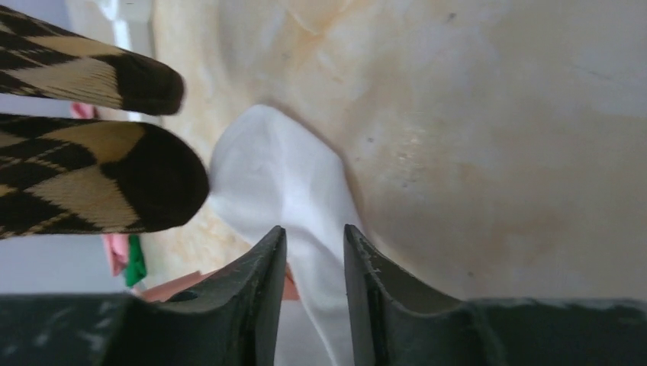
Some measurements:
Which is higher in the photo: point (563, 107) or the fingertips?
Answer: point (563, 107)
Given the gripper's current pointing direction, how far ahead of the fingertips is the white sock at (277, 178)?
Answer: 41 millimeters
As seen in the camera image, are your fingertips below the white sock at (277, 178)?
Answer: yes
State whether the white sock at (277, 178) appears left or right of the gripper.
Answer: left
